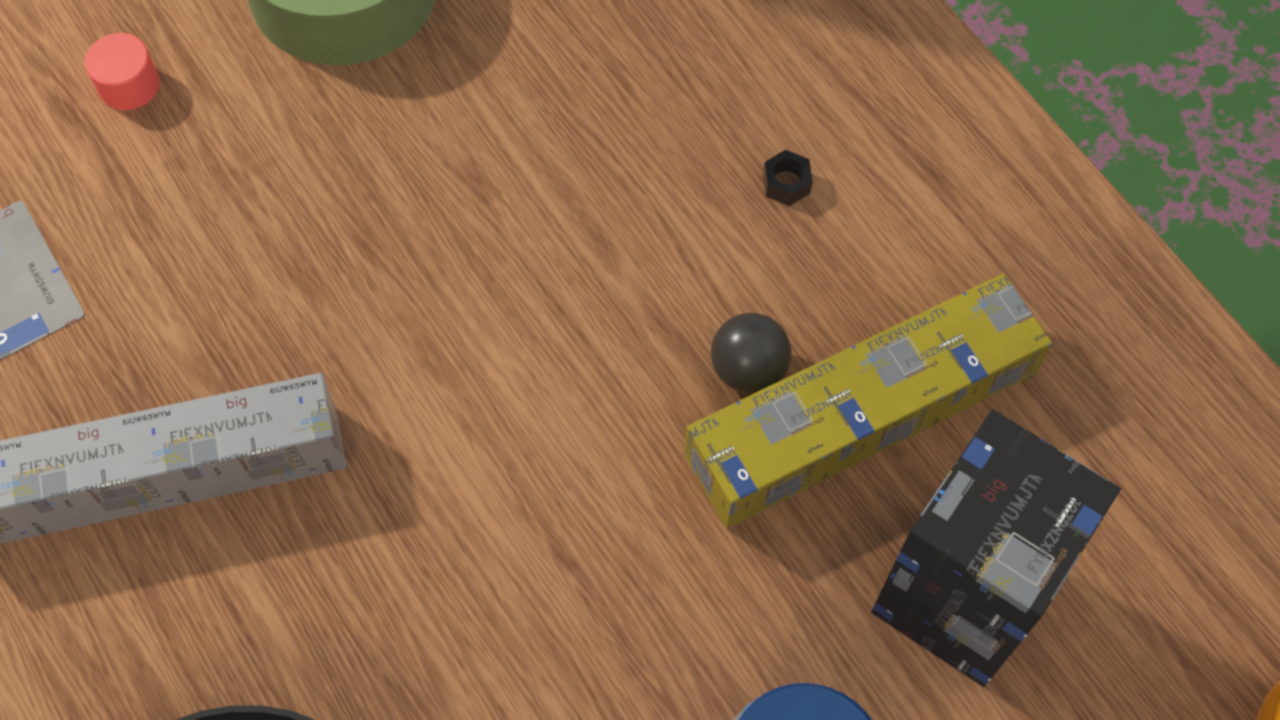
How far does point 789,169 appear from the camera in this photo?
949mm

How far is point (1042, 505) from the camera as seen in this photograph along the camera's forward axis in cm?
73.3

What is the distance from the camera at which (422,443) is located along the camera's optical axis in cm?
87.9

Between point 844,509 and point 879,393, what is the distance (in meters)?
0.065

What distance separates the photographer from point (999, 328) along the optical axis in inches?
34.12

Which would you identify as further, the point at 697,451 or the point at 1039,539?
the point at 697,451

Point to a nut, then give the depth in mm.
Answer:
(787, 165), 945 mm

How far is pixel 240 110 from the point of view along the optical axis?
3.165 feet

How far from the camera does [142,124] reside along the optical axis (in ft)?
3.150

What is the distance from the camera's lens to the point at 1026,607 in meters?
0.715

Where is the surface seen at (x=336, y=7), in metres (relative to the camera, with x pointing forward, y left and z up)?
(0.938, 0.171, 0.199)

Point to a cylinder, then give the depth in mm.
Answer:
(122, 71), 942 mm

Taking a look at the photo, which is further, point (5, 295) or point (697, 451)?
point (5, 295)

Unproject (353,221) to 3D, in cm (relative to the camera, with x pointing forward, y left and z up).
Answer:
(93.5, 16.1, 7.8)

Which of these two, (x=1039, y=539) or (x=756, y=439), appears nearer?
(x=1039, y=539)

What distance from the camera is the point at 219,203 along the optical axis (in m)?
0.939

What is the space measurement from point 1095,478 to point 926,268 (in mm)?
218

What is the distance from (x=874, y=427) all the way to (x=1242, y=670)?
0.219 metres

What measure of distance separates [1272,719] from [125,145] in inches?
26.81
